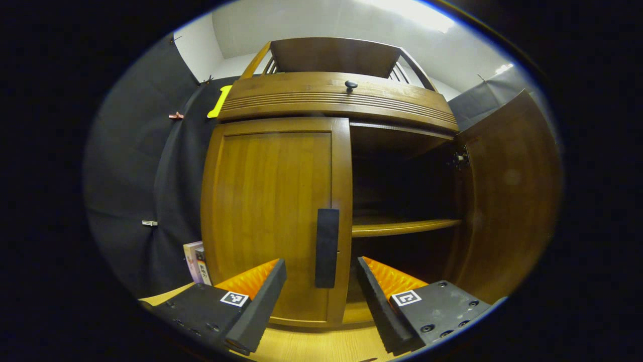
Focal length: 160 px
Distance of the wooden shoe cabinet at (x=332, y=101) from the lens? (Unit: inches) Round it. 11 in
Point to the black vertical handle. (x=327, y=248)
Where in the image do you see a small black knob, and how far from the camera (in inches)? (x=351, y=84), 10 in
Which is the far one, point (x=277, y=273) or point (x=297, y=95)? Point (x=297, y=95)
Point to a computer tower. I don't see the computer tower anywhere in the frame.
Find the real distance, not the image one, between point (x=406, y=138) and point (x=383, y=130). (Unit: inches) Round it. 3 in
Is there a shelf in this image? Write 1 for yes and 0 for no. 1
